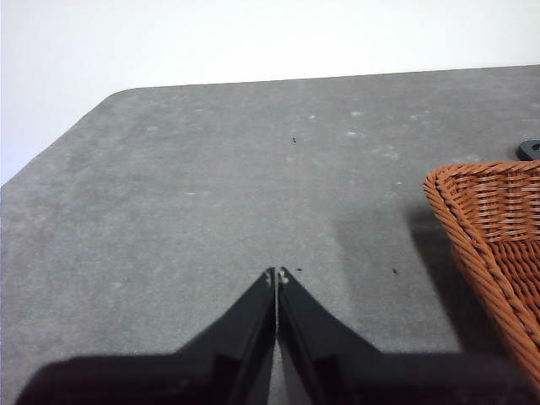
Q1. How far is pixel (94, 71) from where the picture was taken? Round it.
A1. 0.71m

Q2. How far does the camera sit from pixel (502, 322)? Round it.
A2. 0.18m

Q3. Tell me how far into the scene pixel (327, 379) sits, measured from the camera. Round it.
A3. 0.06m

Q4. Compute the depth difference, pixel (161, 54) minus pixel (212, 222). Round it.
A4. 0.34m

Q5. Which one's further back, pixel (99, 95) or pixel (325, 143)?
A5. pixel (99, 95)

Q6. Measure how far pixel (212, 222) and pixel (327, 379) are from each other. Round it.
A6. 0.31m

